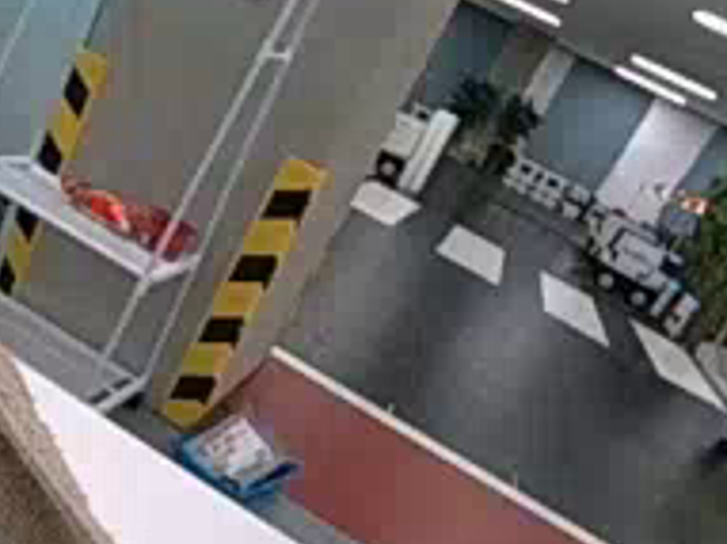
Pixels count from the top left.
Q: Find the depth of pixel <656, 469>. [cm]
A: Around 420.0 centimetres
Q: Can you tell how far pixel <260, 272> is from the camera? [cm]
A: Around 211.7 centimetres
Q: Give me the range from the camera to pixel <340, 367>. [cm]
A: Around 327.7 centimetres
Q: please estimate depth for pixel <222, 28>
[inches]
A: Around 79.1 inches
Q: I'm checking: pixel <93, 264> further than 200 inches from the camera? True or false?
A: False
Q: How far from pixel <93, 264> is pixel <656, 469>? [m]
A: Around 3.101 metres
